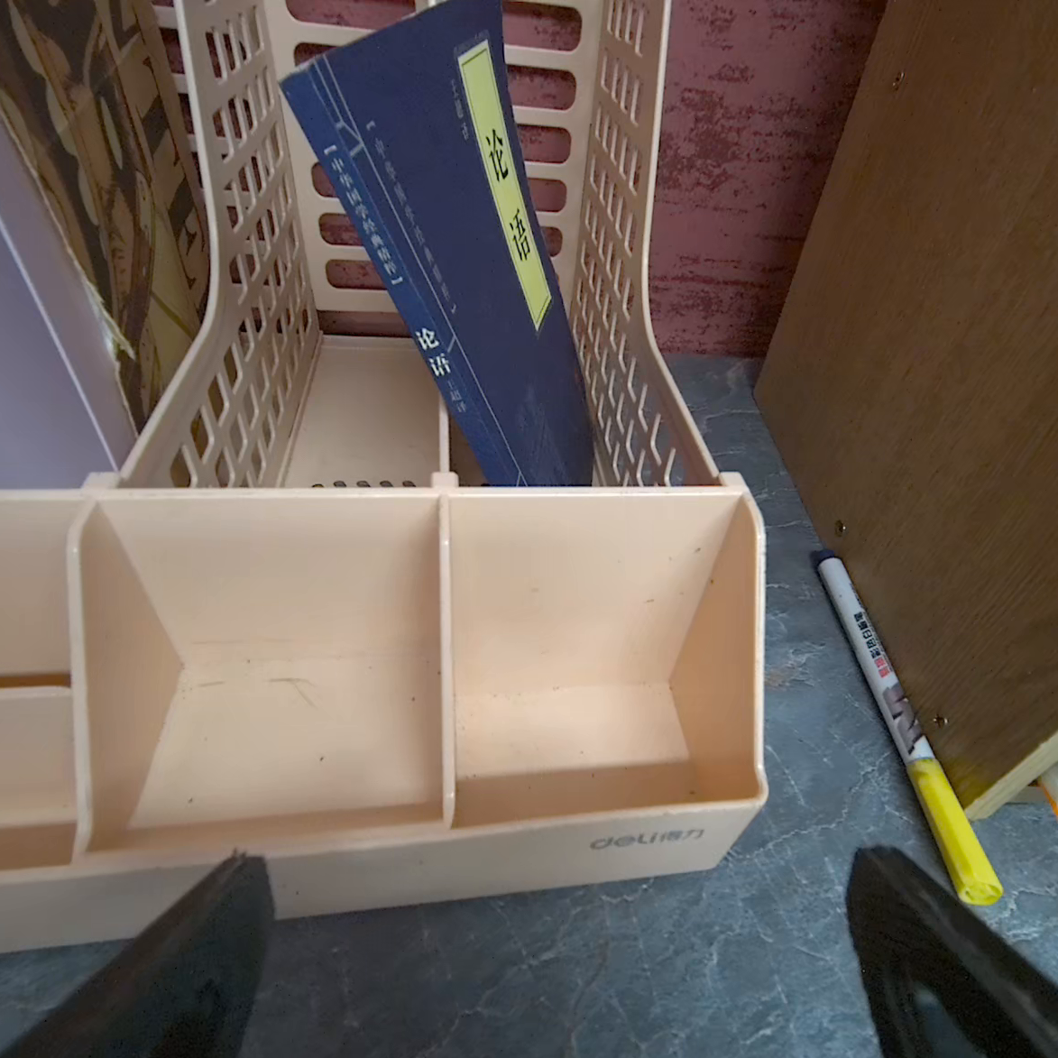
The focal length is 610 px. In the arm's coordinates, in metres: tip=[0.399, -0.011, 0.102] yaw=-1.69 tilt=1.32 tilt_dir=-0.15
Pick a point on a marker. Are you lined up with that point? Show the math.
Marker: pixel (961, 851)
Spot straight below the gripper: (522, 1036)
Gap right in the picture ~ 0.137 m
Gap up in the picture ~ 0.046 m
Picture right, in the arm's axes = (cos(yaw), sin(yaw)) = (cos(-1.69), sin(-1.69)) = (-0.119, -0.993)
Picture up, in the arm's axes = (-sin(yaw), cos(yaw)) = (0.993, -0.119)
Move = gap right * picture right + gap up * picture up = 0.137 * (-0.119, -0.993) + 0.046 * (0.993, -0.119) = (0.029, -0.142) m
Goal = tip + move = (0.399, -0.011) + (0.029, -0.142) = (0.428, -0.153) m
Distance to move = sqrt(0.029**2 + (-0.142)**2) = 0.145 m
Lined up (within 0.02 m)? 0.145 >= 0.02, so no
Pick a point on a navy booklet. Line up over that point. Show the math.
Navy booklet: pixel (401, 103)
Spot straight below the gripper: (522, 1036)
Gap right in the picture ~ -0.051 m
Gap up in the picture ~ 0.160 m
Picture right, in the arm's axes = (cos(yaw), sin(yaw)) = (cos(-1.69), sin(-1.69)) = (-0.119, -0.993)
Picture up, in the arm's axes = (-sin(yaw), cos(yaw)) = (0.993, -0.119)
Move = gap right * picture right + gap up * picture up = -0.051 * (-0.119, -0.993) + 0.160 * (0.993, -0.119) = (0.165, 0.032) m
Goal = tip + move = (0.399, -0.011) + (0.165, 0.032) = (0.564, 0.021) m
Distance to move = sqrt(0.165**2 + 0.032**2) = 0.168 m
Lined up before the move (within 0.02 m)? 0.168 >= 0.02, so no
